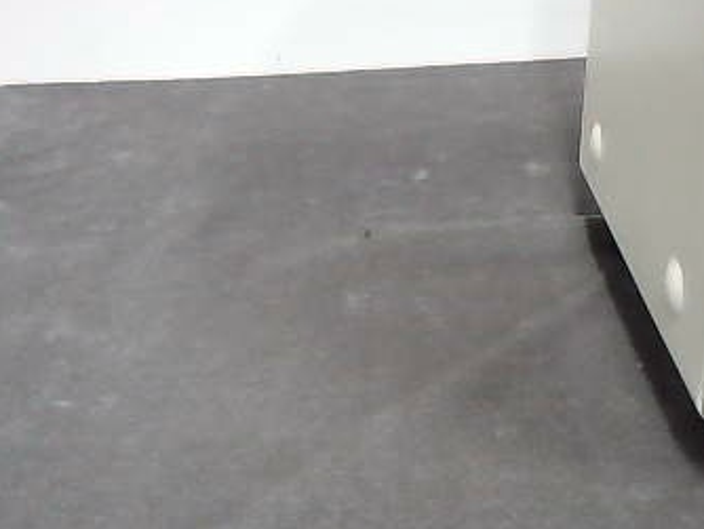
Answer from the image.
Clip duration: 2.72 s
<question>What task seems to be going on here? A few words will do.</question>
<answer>No clear task visible</answer>
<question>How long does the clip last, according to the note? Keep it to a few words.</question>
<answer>2.72 s</answer>
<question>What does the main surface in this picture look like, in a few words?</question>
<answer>Dark grey, with faint pale marks</answer>
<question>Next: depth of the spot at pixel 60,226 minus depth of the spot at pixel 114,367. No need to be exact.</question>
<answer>approximately 12 cm</answer>
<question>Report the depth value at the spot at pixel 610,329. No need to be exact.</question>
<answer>approximately 38 cm</answer>
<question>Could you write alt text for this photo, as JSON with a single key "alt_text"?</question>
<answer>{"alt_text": "A mostly empty, scuffed grey surface with a white area behind it and a pale panel with white round spots at the right."}</answer>
